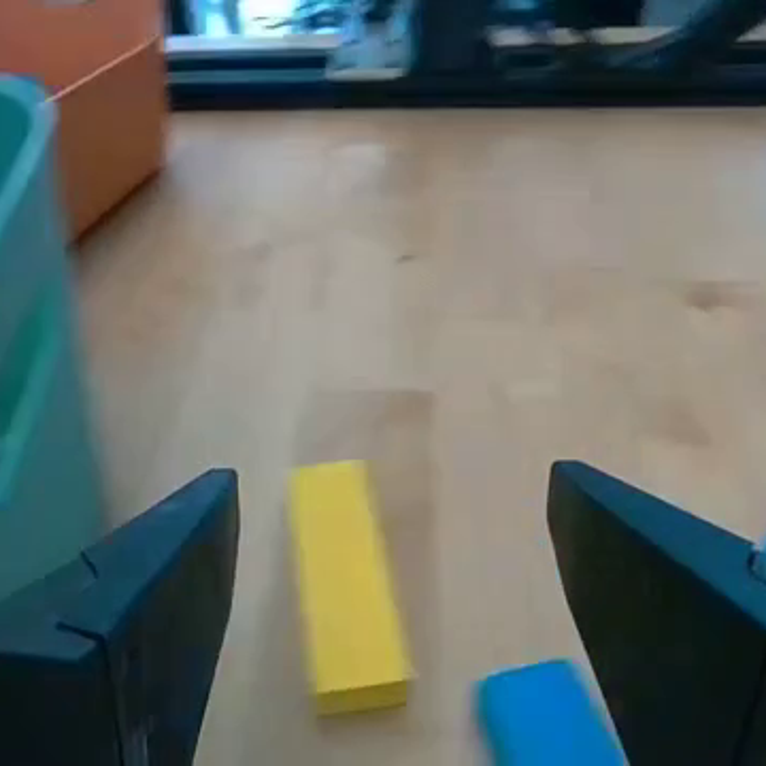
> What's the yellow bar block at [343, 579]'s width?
A gripper closing on the yellow bar block at [343, 579] needs an opening of about 2.5 centimeters.
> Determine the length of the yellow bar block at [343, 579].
The physical length of the yellow bar block at [343, 579] comes to roughly 7.2 centimeters.
